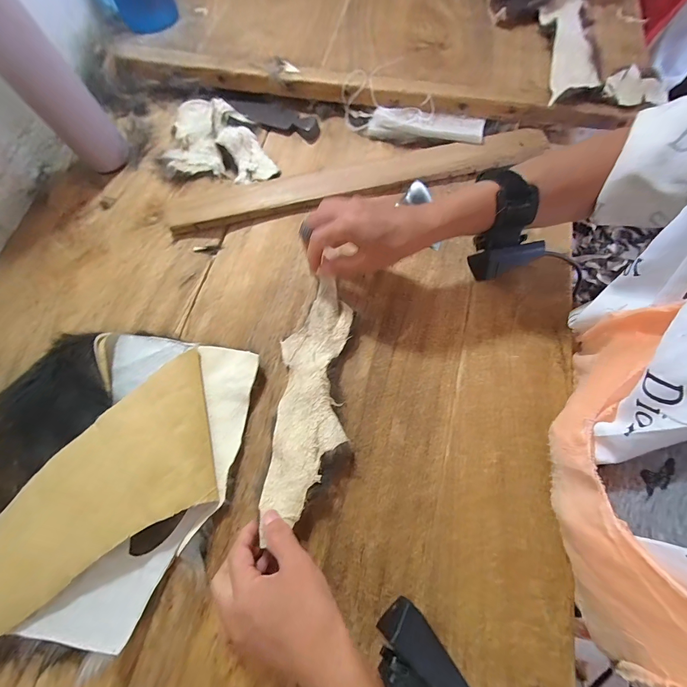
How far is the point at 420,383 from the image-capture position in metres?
0.34

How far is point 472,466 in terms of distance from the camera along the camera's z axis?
0.31 metres

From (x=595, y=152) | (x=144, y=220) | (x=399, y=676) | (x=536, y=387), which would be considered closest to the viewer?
(x=399, y=676)

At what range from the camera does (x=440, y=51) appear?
0.44m

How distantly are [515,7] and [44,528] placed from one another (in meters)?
0.81

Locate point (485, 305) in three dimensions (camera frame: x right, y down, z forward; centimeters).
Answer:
(16.2, -4.4, 36.2)

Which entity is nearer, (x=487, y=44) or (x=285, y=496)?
(x=285, y=496)

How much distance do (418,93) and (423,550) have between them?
20.94 inches

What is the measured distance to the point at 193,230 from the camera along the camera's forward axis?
40.0 cm

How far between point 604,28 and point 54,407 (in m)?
0.81

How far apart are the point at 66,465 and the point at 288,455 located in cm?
19.7

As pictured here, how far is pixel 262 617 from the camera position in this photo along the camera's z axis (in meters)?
0.21

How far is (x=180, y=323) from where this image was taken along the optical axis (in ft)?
1.21

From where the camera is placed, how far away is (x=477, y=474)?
0.30 meters

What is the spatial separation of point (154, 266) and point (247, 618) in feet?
1.22

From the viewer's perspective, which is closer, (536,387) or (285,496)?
(285,496)

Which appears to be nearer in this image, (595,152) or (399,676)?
(399,676)

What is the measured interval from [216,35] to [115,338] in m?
0.46

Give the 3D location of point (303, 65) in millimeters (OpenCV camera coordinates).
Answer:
(-56, -389, 444)

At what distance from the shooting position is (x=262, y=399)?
1.091 feet

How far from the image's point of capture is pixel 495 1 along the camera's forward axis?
0.45 metres

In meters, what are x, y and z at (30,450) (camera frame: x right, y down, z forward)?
(-0.284, 0.097, 0.288)

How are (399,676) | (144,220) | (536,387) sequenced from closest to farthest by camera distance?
(399,676) < (536,387) < (144,220)
